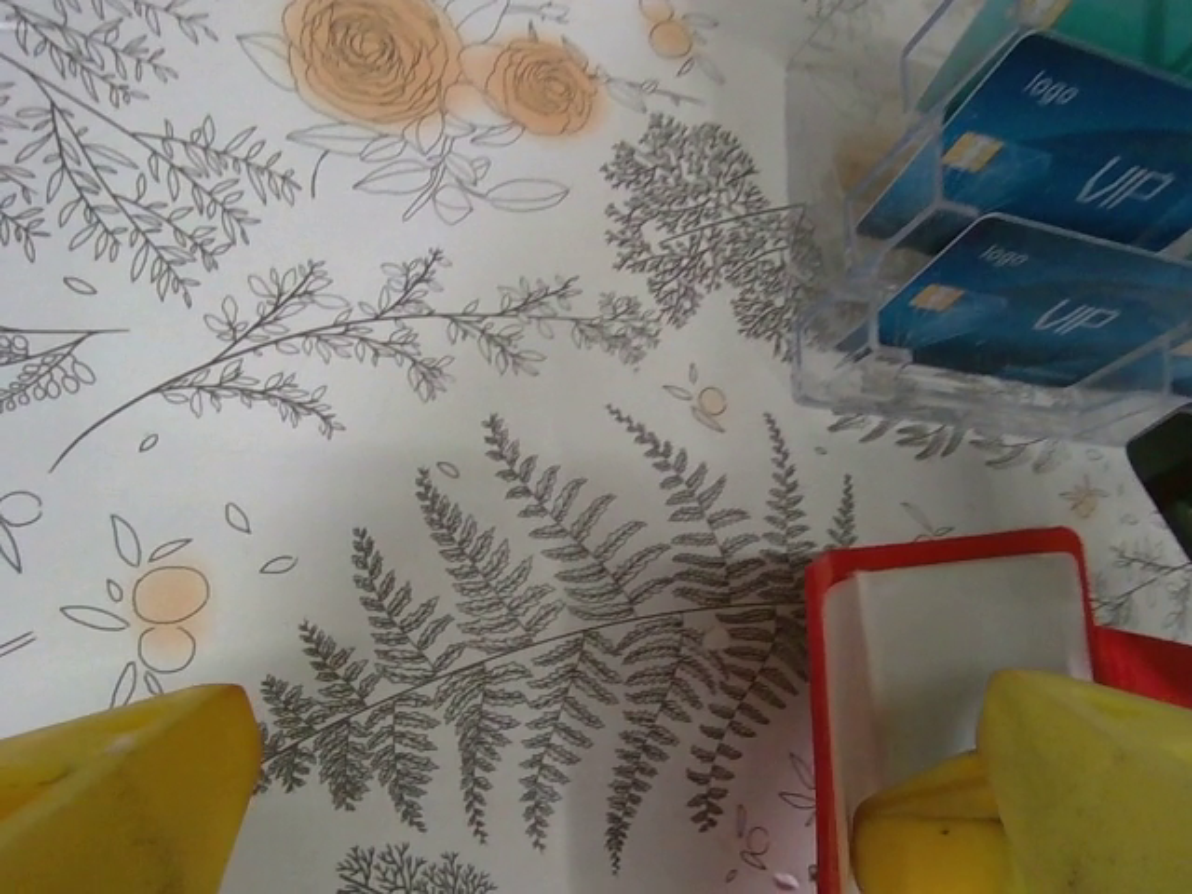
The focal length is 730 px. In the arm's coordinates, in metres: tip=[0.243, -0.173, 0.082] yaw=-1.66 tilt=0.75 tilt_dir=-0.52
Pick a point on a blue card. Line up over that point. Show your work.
Blue card: pixel (1070, 138)
Spot straight below the gripper: (501, 672)
Gap right in the image ~ 0.107 m
Gap up in the image ~ 0.110 m
Image right, in the arm's axes = (cos(yaw), sin(yaw)) = (cos(-1.66), sin(-1.66)) = (-0.089, -0.996)
Image up, in the arm's axes = (-sin(yaw), cos(yaw)) = (0.996, -0.089)
Move = gap right * image right + gap up * image up = 0.107 * (-0.089, -0.996) + 0.110 * (0.996, -0.089) = (0.100, -0.116) m
New position = tip + move = (0.243, -0.173) + (0.100, -0.116) = (0.343, -0.289) m
Length of the move = sqrt(0.100**2 + (-0.116)**2) = 0.153 m
Lined up to begin with (within 0.02 m)? 0.153 >= 0.02, so no
